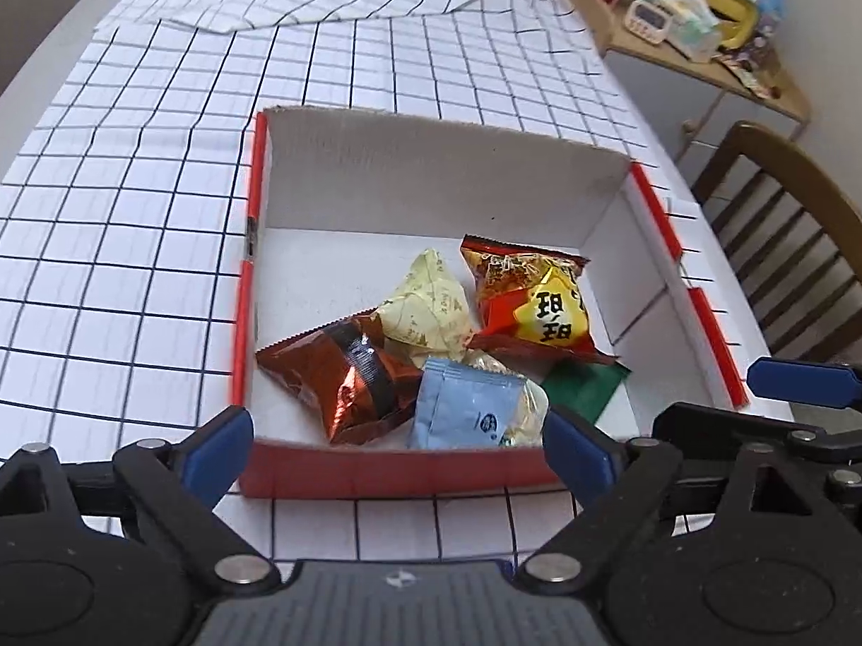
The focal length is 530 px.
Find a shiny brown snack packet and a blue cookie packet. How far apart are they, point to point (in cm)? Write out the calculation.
Shiny brown snack packet: at (339, 369), depth ≈ 27.2 cm
Blue cookie packet: at (465, 407), depth ≈ 27.7 cm
Offset in the image plane ≈ 7.0 cm
Depth offset = 27.7 - 27.2 = 0.5 cm
Straight-line distance = √(offset in the image plane² + depth offset²) = √(7.0² + 0.5²) = 7.0 cm
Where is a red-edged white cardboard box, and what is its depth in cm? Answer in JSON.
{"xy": [351, 190], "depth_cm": 37.0}
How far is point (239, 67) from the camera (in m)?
0.512
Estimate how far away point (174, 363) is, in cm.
31.1
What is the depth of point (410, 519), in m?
0.287
